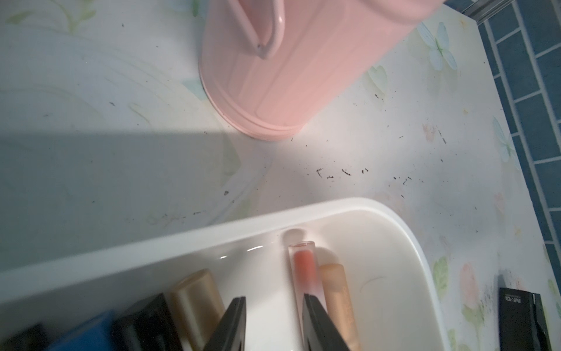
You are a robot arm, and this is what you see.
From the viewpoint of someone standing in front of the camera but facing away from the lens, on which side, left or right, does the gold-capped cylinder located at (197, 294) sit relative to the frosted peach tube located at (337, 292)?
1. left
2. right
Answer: 1
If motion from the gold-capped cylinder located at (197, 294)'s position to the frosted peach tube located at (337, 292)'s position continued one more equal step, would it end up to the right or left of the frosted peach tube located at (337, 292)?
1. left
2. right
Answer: 2
